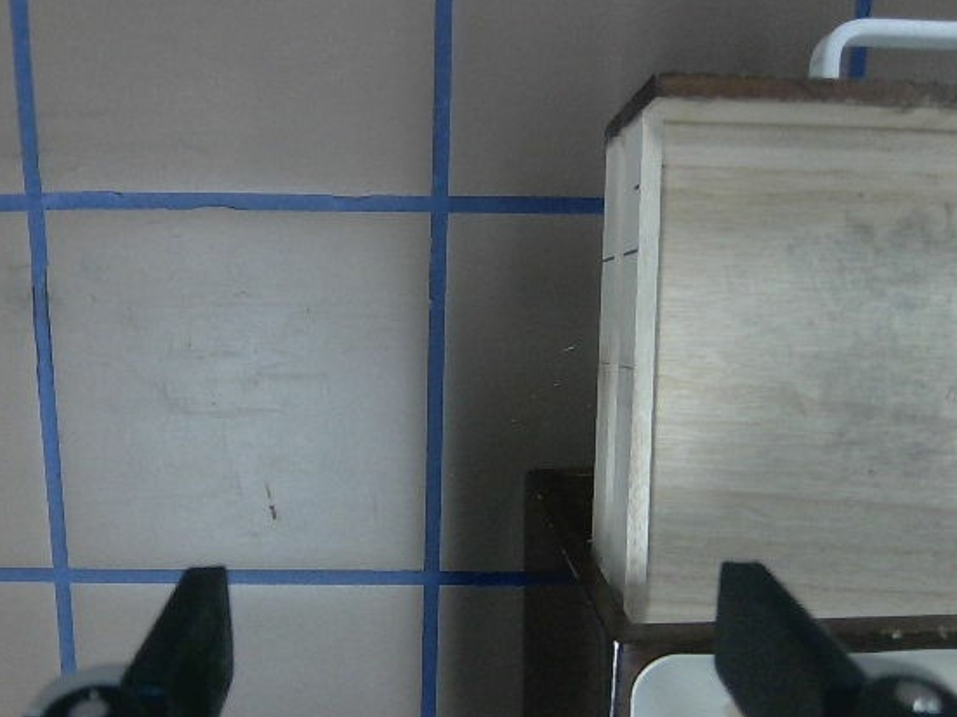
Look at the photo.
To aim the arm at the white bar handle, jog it 18.7 cm to the right and 14.1 cm up.
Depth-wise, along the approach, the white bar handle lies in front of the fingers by 21.7 cm.
